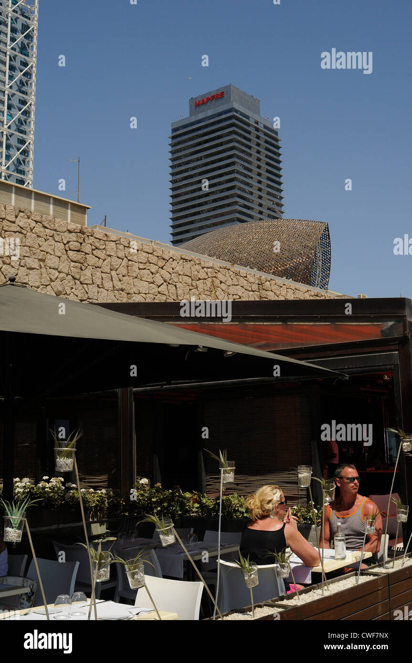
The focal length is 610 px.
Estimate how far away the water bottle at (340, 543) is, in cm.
449.2
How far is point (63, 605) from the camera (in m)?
3.178
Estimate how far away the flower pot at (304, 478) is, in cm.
418.0
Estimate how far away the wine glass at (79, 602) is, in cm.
325.0
